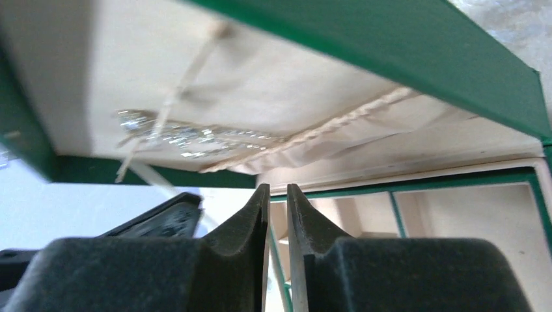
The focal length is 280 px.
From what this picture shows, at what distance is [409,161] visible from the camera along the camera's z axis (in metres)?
0.155

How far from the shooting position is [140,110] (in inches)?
4.96

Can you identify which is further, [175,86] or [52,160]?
[52,160]

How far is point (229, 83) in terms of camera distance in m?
0.102

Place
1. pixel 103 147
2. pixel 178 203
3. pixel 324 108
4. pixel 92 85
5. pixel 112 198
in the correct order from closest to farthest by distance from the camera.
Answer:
pixel 92 85
pixel 324 108
pixel 178 203
pixel 103 147
pixel 112 198

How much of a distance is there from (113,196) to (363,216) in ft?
1.697

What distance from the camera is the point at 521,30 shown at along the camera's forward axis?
5.86 inches

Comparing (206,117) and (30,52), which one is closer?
(30,52)

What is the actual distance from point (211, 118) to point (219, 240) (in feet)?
0.251

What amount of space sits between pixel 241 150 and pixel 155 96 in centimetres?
8.7

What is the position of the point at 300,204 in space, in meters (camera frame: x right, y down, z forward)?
(0.007, 0.017, 0.110)

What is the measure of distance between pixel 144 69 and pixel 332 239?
8.0 cm

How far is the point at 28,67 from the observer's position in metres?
0.092

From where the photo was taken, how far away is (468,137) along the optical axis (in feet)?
0.424

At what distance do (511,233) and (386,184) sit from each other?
6.2cm

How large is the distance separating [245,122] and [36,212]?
53.6cm

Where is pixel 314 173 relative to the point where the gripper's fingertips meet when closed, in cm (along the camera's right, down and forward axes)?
(2.7, -0.6, 6.7)

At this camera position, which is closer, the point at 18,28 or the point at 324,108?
the point at 18,28

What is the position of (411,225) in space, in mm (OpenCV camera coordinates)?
(76, 38, 165)

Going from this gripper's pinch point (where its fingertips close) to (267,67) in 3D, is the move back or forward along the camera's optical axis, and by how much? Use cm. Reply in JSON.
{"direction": "back", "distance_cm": 5.8}

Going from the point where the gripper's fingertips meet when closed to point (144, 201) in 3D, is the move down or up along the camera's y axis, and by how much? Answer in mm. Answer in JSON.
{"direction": "down", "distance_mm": 69}

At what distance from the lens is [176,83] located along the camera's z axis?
102 mm

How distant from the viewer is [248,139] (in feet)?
0.557

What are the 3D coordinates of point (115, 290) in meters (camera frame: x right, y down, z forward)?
(-0.018, 0.014, 0.031)

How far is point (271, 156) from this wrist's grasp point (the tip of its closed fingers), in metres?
0.050

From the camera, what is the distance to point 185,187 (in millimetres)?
253

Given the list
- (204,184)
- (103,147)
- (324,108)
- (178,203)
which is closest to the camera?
(324,108)
